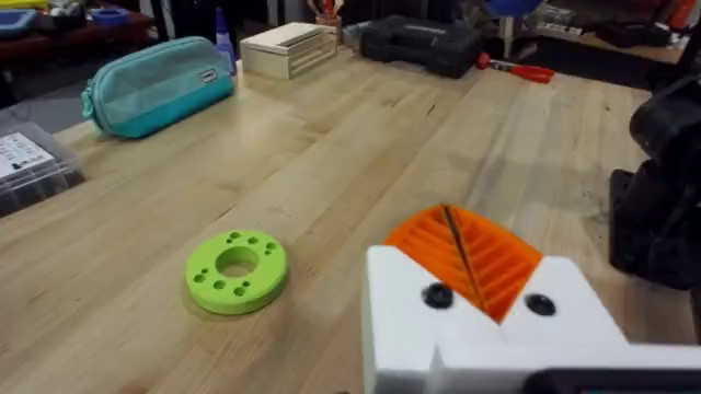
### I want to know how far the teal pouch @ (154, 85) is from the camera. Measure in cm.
57.2 centimeters

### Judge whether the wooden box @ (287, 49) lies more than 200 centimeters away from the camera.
No

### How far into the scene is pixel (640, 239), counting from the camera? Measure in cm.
41.5 centimeters

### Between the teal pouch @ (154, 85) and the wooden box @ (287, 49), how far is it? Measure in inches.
10.0 inches

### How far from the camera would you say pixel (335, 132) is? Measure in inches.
23.6 inches

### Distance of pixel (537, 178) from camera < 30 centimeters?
No

